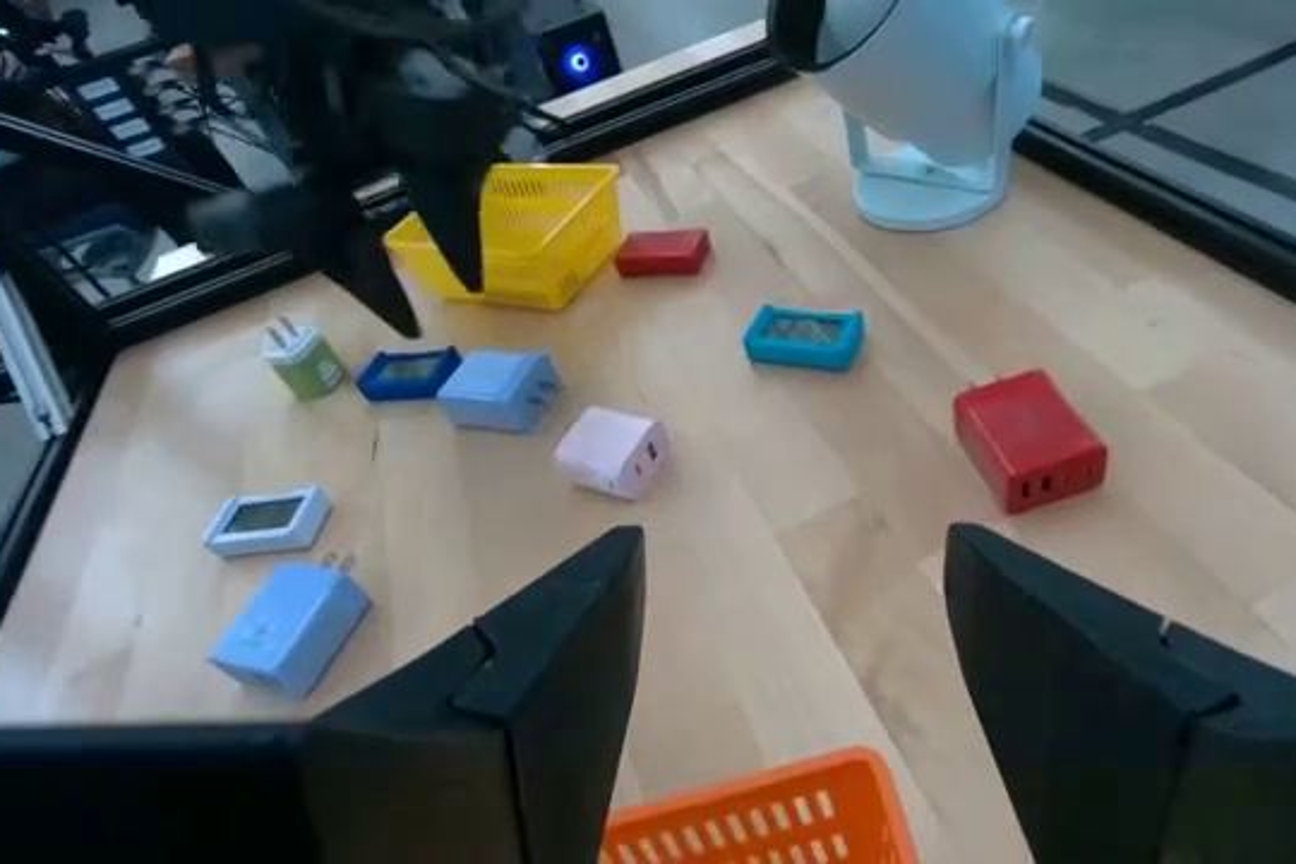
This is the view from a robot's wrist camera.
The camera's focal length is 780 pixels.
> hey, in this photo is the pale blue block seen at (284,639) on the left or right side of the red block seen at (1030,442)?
left
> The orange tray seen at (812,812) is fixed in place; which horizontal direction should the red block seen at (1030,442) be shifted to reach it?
left
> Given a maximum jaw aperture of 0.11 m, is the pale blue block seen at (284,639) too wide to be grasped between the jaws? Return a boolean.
false
